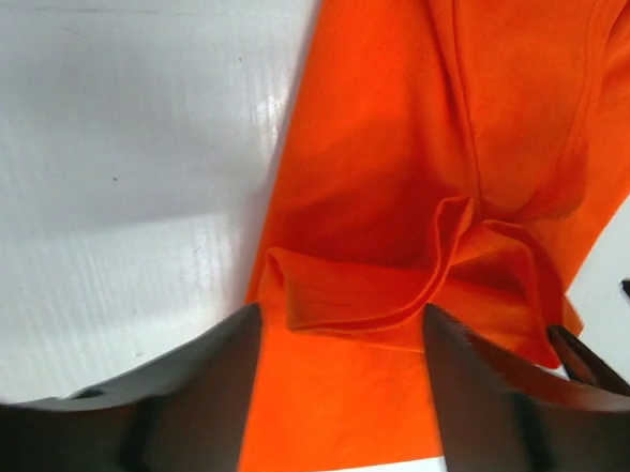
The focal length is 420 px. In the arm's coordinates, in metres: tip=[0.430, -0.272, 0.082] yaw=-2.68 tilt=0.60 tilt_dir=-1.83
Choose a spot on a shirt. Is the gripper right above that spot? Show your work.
Shirt: pixel (429, 161)
Going straight down, the gripper lands at: (300, 266)
Gap right in the picture ≈ 0.074 m
Gap up in the picture ≈ 0.036 m
Picture right, in the arm's axes = (cos(yaw), sin(yaw)) = (cos(-2.68), sin(-2.68)) = (-0.895, -0.445)
Picture up, in the arm's axes = (-sin(yaw), cos(yaw)) = (0.445, -0.895)
Move = gap right * picture right + gap up * picture up = 0.074 * (-0.895, -0.445) + 0.036 * (0.445, -0.895) = (-0.050, -0.065) m
Target = tip + move = (0.430, -0.272) + (-0.050, -0.065) = (0.380, -0.337) m
Length of the move = sqrt((-0.050)^2 + (-0.065)^2) = 0.082 m
Lined up (within 0.02 m)? 0.082 >= 0.02, so no
